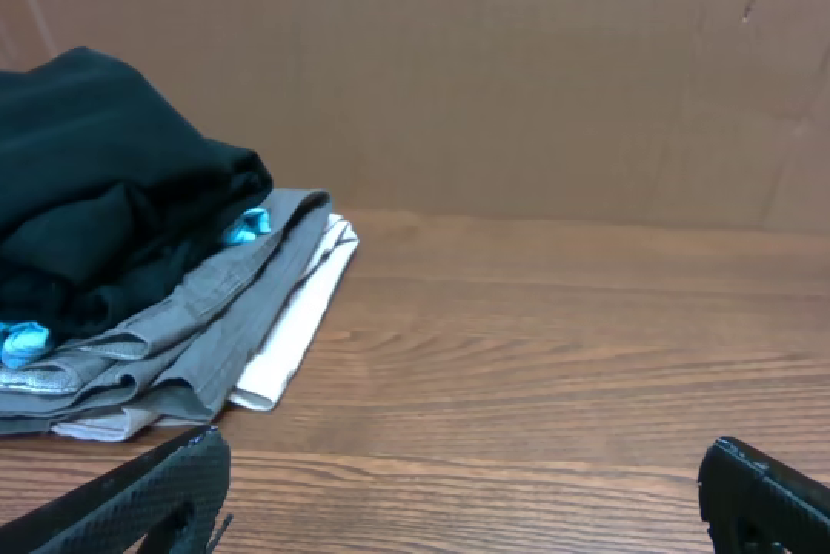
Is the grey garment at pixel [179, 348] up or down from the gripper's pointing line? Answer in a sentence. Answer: To aim directly at the grey garment at pixel [179, 348], the end effector must shift, in its own frame, down.
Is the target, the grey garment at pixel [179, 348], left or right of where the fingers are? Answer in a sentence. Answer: Relative to my fingers, the grey garment at pixel [179, 348] is on my left.
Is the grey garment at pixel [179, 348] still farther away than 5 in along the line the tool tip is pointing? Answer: yes
